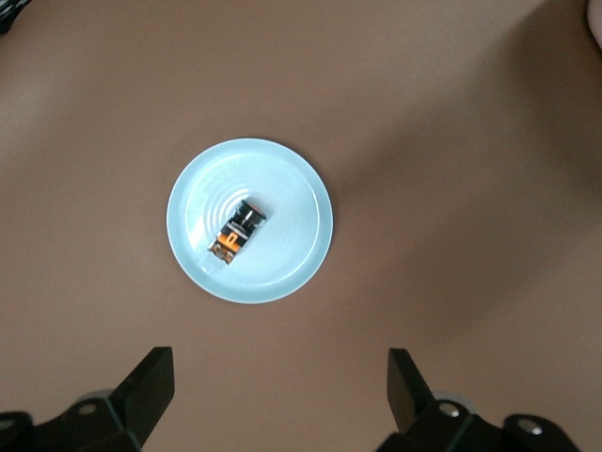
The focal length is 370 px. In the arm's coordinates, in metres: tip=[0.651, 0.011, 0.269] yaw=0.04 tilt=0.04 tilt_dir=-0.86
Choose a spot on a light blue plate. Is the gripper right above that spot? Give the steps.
Light blue plate: at (285, 251)
Where the gripper would land: (289, 256)
Gap right in the picture ≈ -0.005 m
Gap up in the picture ≈ 0.005 m
Picture right, in the arm's axes = (cos(yaw), sin(yaw)) = (cos(0.04), sin(0.04)) = (0.999, 0.040)
Picture up, in the arm's axes = (-sin(yaw), cos(yaw)) = (-0.040, 0.999)
Move = gap right × picture right + gap up × picture up = -0.005 × (0.999, 0.040) + 0.005 × (-0.040, 0.999) = (-0.005, 0.005) m
New position = tip + move = (0.651, 0.011) + (-0.005, 0.005) = (0.646, 0.016) m
Length of the move = √((-0.005)² + 0.005²) = 0.007 m
Lined up (within 0.02 m)? 0.007 < 0.02, so yes
